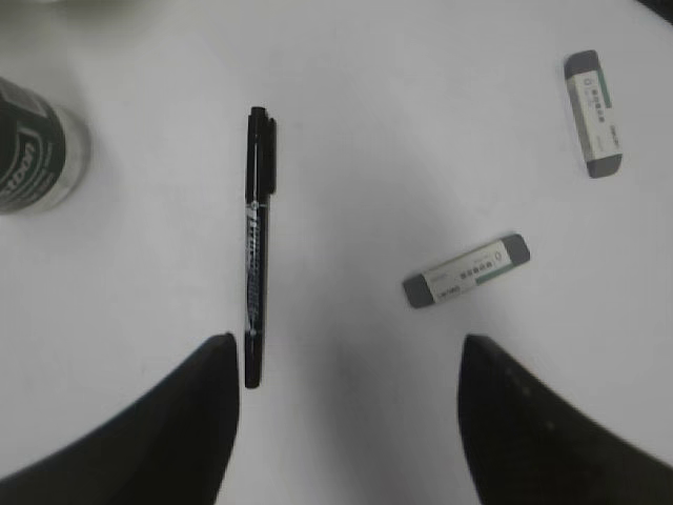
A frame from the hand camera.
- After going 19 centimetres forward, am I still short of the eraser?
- no
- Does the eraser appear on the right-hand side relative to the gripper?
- yes
